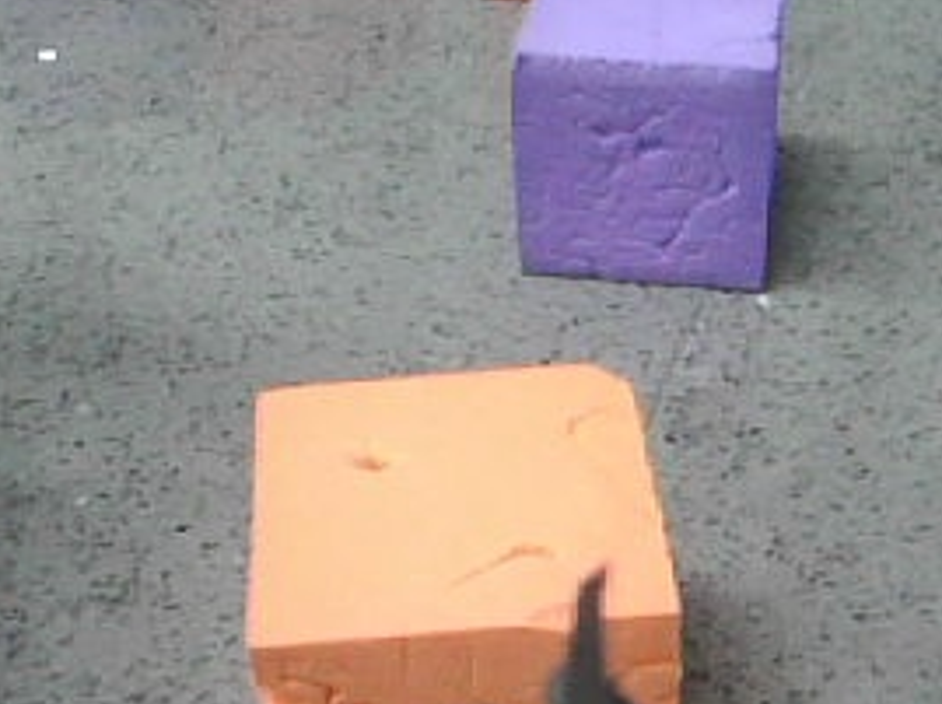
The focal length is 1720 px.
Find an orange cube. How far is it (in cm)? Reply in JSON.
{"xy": [432, 527], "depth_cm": 26.4}
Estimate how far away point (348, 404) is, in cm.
28.8
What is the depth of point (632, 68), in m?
0.377
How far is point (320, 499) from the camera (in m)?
0.269
